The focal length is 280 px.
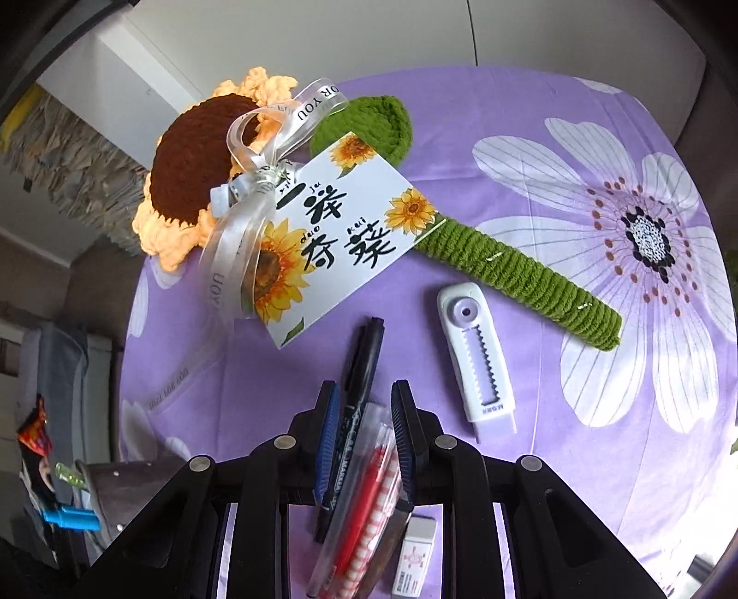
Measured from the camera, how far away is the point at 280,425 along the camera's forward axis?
0.156 metres

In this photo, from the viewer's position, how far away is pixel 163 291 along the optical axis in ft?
0.751

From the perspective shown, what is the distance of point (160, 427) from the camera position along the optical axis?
7.37 inches

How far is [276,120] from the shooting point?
0.542 ft

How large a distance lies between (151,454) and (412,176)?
0.320 meters

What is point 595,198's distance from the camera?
130 millimetres

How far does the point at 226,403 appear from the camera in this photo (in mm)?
171

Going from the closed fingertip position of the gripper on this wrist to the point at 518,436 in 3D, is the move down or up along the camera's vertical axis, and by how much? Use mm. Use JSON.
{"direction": "down", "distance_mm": 24}

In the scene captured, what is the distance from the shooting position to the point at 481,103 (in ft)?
0.570

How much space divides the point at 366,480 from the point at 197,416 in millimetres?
137

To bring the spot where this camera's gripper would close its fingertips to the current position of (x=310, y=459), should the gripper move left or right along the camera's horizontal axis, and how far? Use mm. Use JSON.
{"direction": "left", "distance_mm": 17}

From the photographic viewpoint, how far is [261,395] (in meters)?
0.165

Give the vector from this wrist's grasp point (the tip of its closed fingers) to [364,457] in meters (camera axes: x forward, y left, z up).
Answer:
(0.005, 0.002, -0.037)

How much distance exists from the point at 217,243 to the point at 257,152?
0.241 ft

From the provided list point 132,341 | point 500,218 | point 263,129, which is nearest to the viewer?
point 500,218

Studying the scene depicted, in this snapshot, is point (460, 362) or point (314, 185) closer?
point (460, 362)

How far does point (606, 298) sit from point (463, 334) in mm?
92

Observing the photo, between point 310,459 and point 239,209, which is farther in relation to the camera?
point 239,209

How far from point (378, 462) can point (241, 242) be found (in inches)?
5.06

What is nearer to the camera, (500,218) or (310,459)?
(310,459)

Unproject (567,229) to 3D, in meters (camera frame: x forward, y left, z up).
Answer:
(0.133, -0.119, 0.051)

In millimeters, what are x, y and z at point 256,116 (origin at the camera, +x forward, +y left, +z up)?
(171, 87, 156)

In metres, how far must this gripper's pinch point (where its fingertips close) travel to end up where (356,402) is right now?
0.015

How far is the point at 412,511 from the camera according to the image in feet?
0.400

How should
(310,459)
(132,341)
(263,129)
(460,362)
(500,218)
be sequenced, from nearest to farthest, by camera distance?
1. (310,459)
2. (460,362)
3. (500,218)
4. (263,129)
5. (132,341)

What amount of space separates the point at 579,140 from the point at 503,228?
4.68 inches

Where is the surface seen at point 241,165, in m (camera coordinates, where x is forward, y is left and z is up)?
(0.143, 0.076, 0.091)
